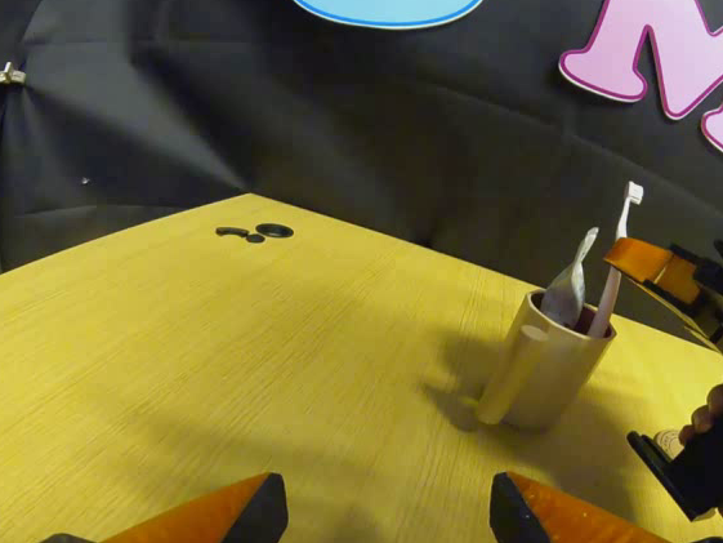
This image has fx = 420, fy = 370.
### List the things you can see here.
A table, a cup, a toothbrush, a silvery tube, orange and black gripper parts, a dark backdrop and colourful cut-out shapes.

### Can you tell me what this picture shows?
A cup holding a toothbrush and a silvery tube stands on a yellowish wooden table, with orange-tipped gripper fingers reaching in from the edges.

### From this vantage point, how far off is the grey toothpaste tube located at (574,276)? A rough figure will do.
28 cm

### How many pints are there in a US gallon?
There are eight pints in a US gallon.

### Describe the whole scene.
A wooden table with a yellowish look stands in front of a dark backdrop decorated with pink and blue cut-out shapes. On the right, a cup holds a toothbrush and a silvery tube, and an orange and black gripper part is beside the toothbrush. Two more orange and black fingers show at the bottom edge, and the rest of the table is mostly clear.

